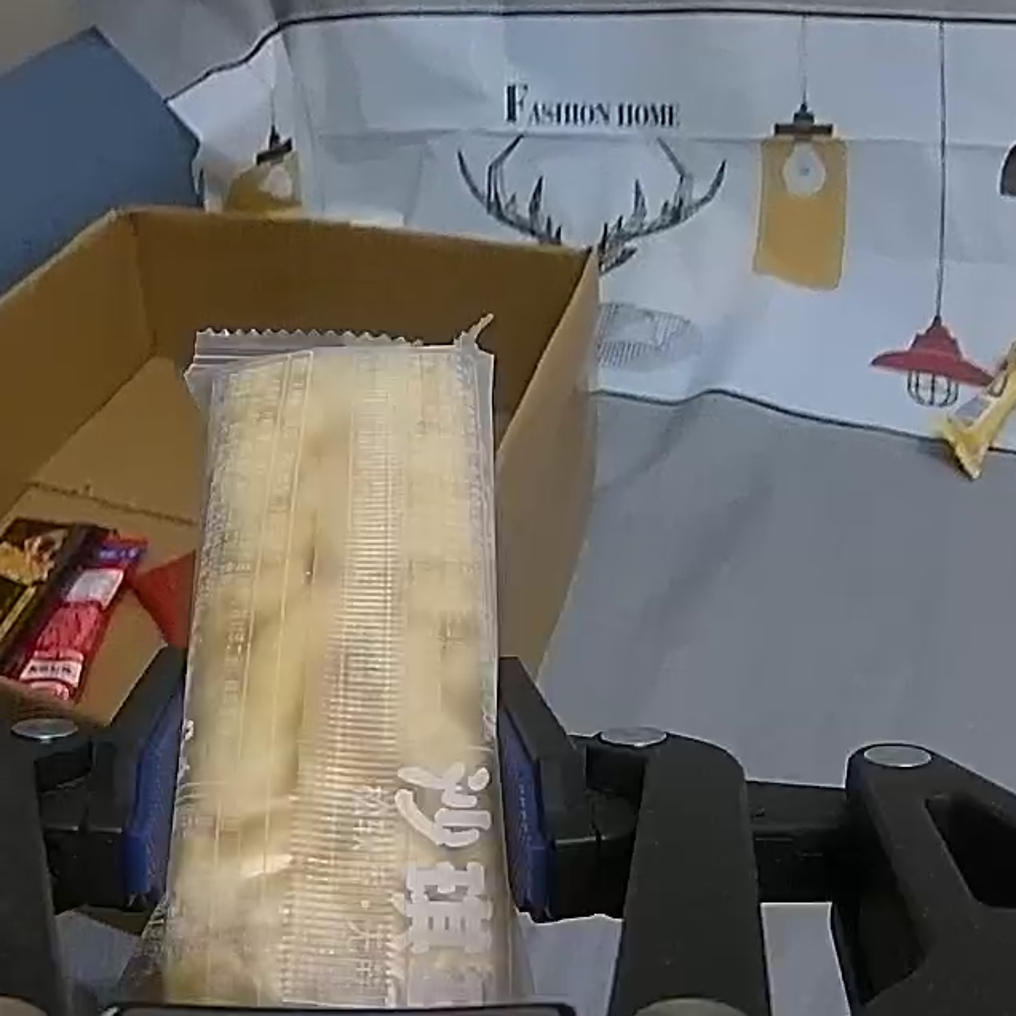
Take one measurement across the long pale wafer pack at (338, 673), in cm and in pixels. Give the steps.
Physical size ≈ 3.3 cm
Endpoints: (191, 677), (496, 670)
Size in pixels = √((496 - 191)² + (677 - 670)²) = 305 px
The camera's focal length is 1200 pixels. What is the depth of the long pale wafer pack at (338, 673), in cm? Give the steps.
Depth = focal length · physical size / size in pixels = 1200 · 3.3 / 305 = 13.0 cm
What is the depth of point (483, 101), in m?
0.839
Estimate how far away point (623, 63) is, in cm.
80.5
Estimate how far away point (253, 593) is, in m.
0.136
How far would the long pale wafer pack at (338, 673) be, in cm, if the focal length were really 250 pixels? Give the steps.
Depth = focal length · physical size / size in pixels = 250 · 3.3 / 305 = 2.7 cm
